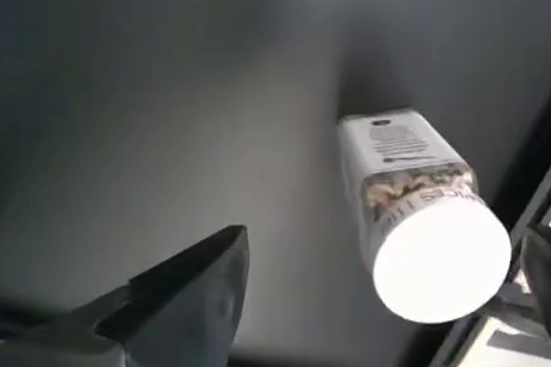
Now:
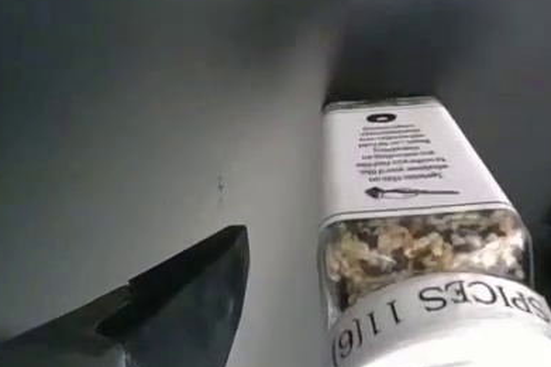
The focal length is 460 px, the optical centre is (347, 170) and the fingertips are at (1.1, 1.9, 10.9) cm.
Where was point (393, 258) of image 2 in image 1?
[403, 190]
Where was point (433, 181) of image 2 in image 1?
[420, 152]
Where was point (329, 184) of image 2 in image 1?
[353, 156]
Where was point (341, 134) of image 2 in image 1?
[357, 134]
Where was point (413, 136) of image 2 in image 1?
[404, 131]
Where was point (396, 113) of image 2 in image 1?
[390, 119]
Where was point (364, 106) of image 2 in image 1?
[368, 117]
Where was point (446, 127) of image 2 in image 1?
[422, 124]
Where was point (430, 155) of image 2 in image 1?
[416, 140]
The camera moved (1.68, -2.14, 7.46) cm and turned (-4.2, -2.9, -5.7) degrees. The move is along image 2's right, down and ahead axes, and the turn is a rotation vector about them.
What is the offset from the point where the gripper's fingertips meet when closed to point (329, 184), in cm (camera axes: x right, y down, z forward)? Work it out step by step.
In image 1: (353, 156)
Lens distortion: small
Corrected for the turn = (353, 156) rotated by (4.2, 2.9, 5.7) degrees = (379, 124)
Parallax in y = 124 - 184 = -60 px
Pixels from centre = 124 - 170 = -46 px
Depth = (focal length × move down - pixels from centre × move ahead) / parallax = (460 × (-2.14) - (-46) × 7.46) / (-60) = (-984.4 - (-343.16)) / (-60) = -641.24 / (-60) = 10.7 cm
Right of the camera = (x - centre x) × depth / focal length = (329 - 347) × 10.7 / 460 = -0.4 cm
Down from the camera = (y - centre y) × depth / focal length = (184 - 170) × 10.7 / 460 = 0.3 cm
Offset = (right, down, depth) - fingertips = (-0.4, 0.3, 10.7) - (1.1, 1.9, 10.9) = (-1.5, -1.6, -0.2) cm
Between the fingers? maybe
